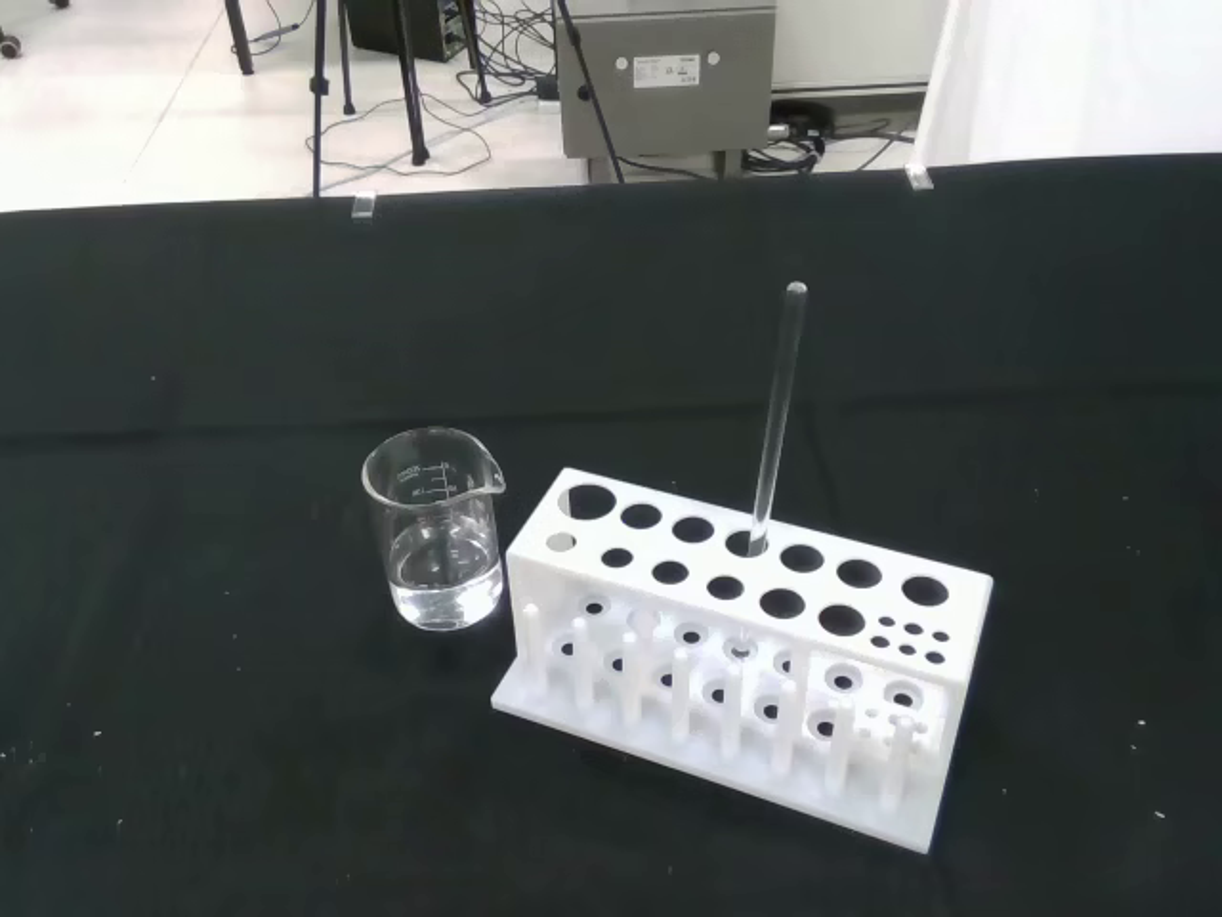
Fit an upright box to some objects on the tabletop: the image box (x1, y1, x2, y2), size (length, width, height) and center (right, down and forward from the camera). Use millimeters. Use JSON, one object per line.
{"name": "white test tube rack", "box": [493, 470, 993, 852], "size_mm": [225, 103, 91], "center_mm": [62, 94, 591]}

